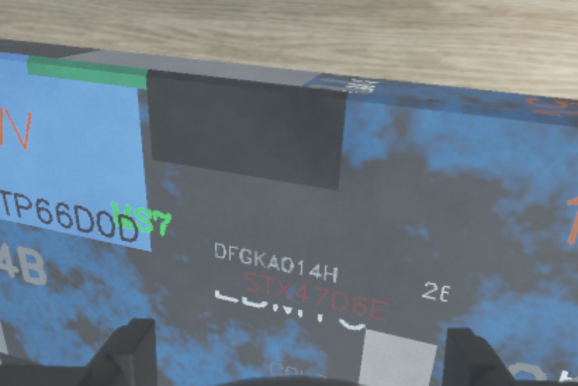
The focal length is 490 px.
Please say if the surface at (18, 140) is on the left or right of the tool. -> left
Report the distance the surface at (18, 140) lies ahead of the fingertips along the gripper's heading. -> 72 mm
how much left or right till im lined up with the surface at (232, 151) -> left: 23 mm
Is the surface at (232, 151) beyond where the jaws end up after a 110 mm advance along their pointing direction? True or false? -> false
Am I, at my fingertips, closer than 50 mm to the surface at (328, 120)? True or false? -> false
